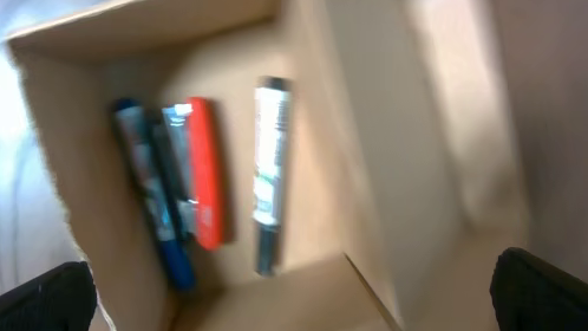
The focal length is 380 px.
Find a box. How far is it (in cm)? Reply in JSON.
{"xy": [298, 315], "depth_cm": 22.9}
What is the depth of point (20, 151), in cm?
26.9
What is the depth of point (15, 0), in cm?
25.8
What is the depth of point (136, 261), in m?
0.25
